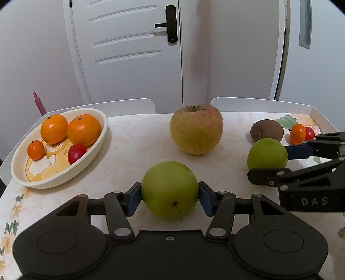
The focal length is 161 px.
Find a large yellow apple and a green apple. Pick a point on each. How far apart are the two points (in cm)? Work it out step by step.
Large yellow apple: pixel (196, 128), depth: about 18.8 cm
Green apple: pixel (169, 189), depth: about 12.3 cm
Gap in the image plane: about 6.3 cm
Depth gap = 18.8 - 12.3 = 6.5 cm
Straight-line distance = sqrt(gap in the image plane^2 + depth gap^2) = sqrt(6.3^2 + 6.5^2) = 9.1 cm
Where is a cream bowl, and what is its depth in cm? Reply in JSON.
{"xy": [94, 148], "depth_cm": 19.9}
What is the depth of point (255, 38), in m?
0.339
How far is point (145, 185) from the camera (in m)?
0.132
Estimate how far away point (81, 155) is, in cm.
20.0
